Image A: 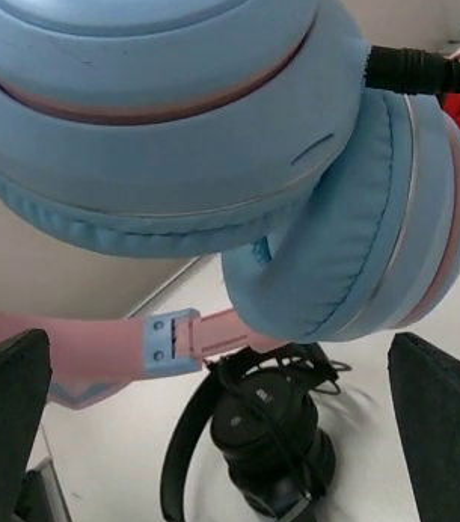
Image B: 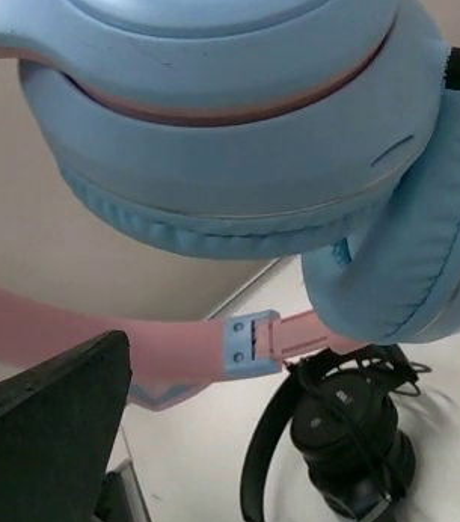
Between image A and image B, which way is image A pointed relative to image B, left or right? Right
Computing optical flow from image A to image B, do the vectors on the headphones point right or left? Right
